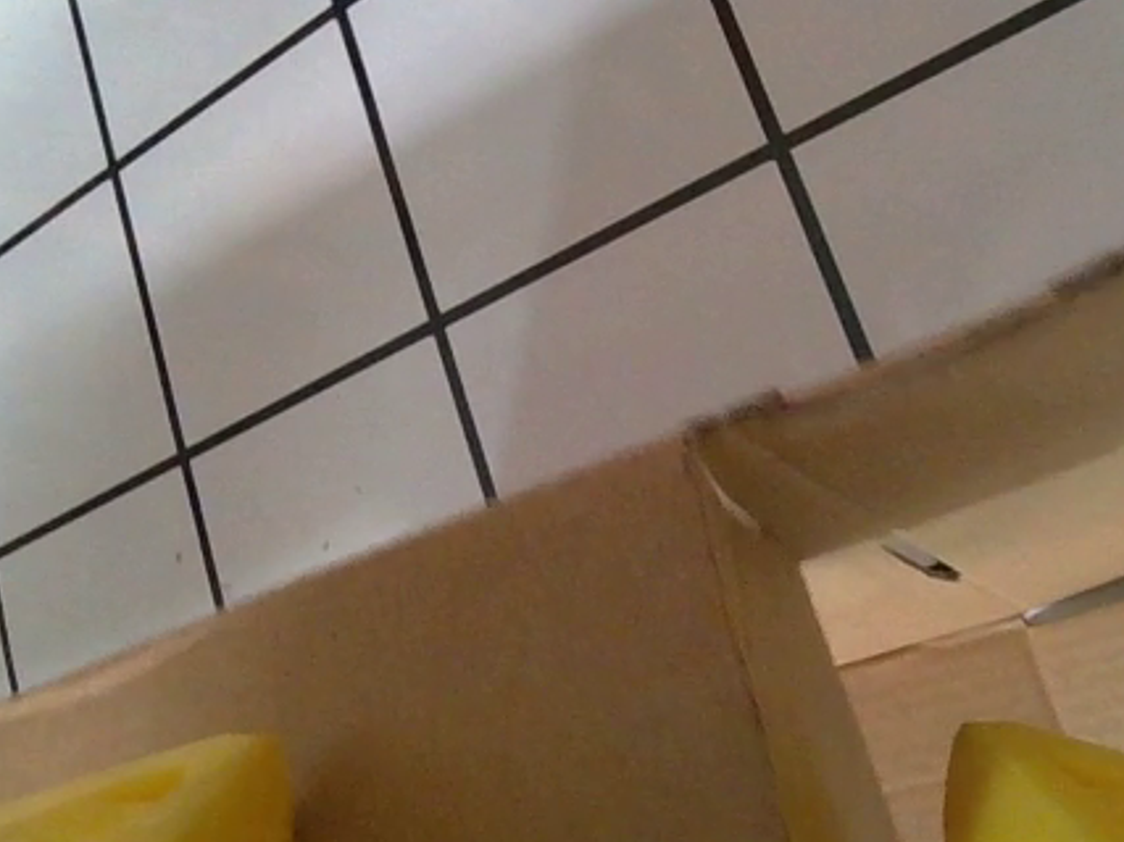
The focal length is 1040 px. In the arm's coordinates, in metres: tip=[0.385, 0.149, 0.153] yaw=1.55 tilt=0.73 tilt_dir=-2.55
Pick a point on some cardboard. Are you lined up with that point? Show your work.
Cardboard: at (580, 772)
Where the gripper would land if lowered vertically: (612, 786)
Offset right in the image ≈ 0.004 m
Offset up in the image ≈ 0.004 m
Image right, in the arm's axes = (cos(yaw), sin(yaw)) = (cos(1.55), sin(1.55)) = (0.021, 1.000)
Image up, in the arm's axes = (-sin(yaw), cos(yaw)) = (-1.000, 0.021)
Move = offset right · image right + offset up · image up = 0.004 · (0.021, 1.000) + 0.004 · (-1.000, 0.021) = (-0.004, 0.004) m
Goal = tip + move = (0.385, 0.149) + (-0.004, 0.004) = (0.381, 0.153) m
Distance to move = √((-0.004)² + 0.004²) = 0.006 m
Lined up (within 0.02 m)? 0.006 < 0.02, so yes
